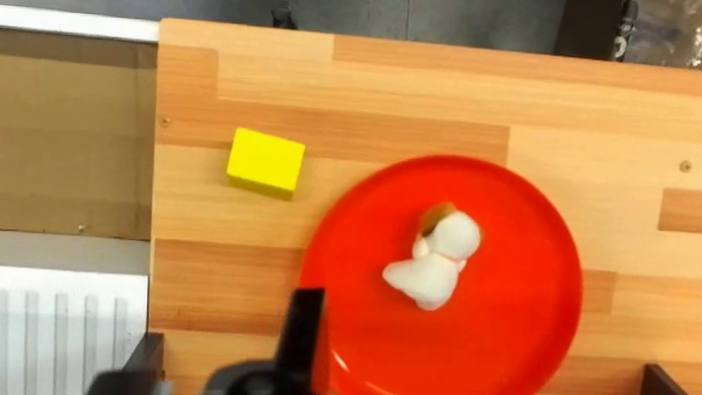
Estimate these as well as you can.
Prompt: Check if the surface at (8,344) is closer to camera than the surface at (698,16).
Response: yep

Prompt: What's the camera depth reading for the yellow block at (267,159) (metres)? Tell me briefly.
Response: Looks like 0.434 m.

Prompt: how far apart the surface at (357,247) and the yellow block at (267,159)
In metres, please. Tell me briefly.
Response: Roughly 0.087 m.

